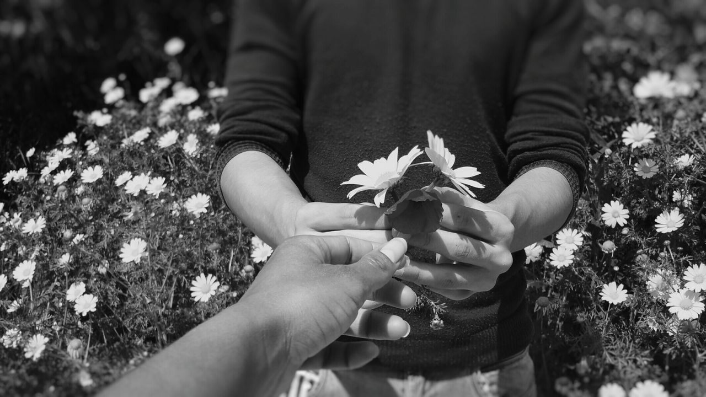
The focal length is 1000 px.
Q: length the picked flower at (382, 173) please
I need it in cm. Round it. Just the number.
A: 8
